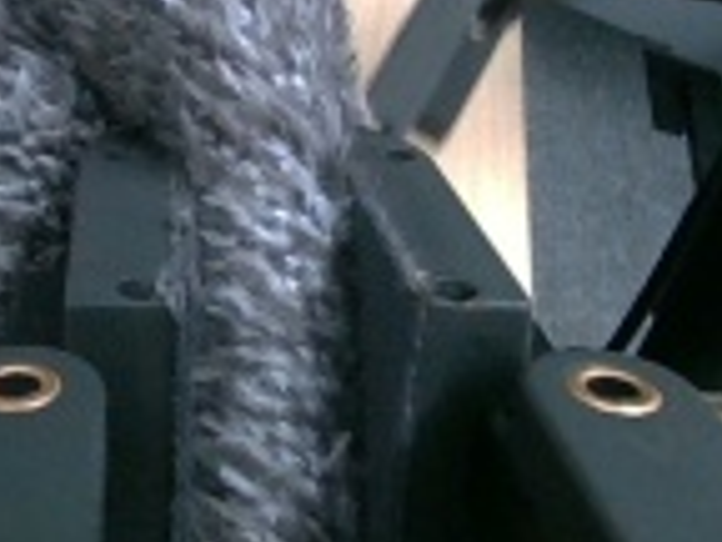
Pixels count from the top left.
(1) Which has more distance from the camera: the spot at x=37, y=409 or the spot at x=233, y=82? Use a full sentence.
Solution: Given the spot at x=233, y=82 and the spot at x=37, y=409, the farther one from the lens is the spot at x=233, y=82.
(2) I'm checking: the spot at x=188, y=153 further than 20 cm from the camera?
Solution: no
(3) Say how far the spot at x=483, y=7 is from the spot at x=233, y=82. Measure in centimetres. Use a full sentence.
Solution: A straight line from the spot at x=483, y=7 to the spot at x=233, y=82 would be 9.4 cm long.
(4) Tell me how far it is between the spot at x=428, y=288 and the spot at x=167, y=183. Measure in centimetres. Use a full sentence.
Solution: The real-world distance between the spot at x=428, y=288 and the spot at x=167, y=183 is approximately 2.3 cm.
